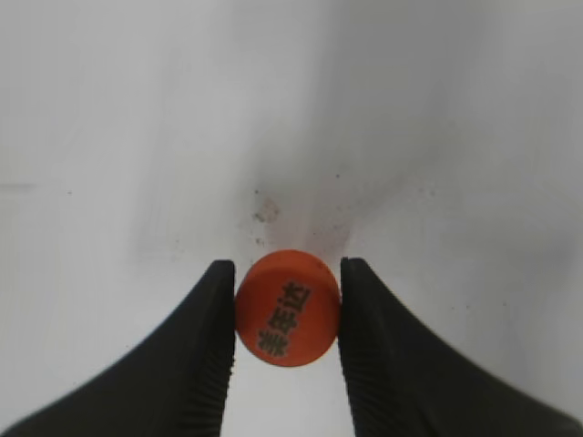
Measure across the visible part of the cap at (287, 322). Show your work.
Actual size ≈ 2.9 cm
Opposite edges: (287, 249), (287, 367)
Size in pixels = 367 - 249 = 118 px
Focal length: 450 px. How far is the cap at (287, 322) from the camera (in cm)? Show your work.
Distance = focal length × actual size / size in pixels = 450 × 2.9 / 118 = 11.1 cm
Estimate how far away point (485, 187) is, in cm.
14.2
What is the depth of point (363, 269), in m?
0.110
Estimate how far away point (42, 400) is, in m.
0.164
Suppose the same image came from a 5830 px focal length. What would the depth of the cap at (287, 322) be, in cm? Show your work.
Distance = focal length × actual size / size in pixels = 5830 × 2.9 / 118 = 143.3 cm
